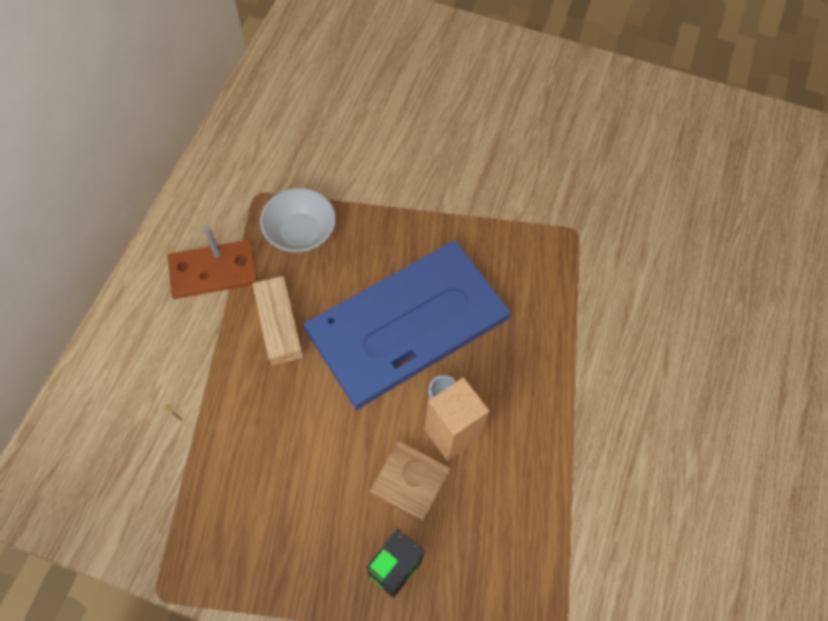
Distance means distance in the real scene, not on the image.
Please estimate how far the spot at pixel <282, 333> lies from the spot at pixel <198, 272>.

5.6 in

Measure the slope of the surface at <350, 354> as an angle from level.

0°

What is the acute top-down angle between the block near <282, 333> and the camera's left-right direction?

74°

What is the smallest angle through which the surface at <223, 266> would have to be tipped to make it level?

0°

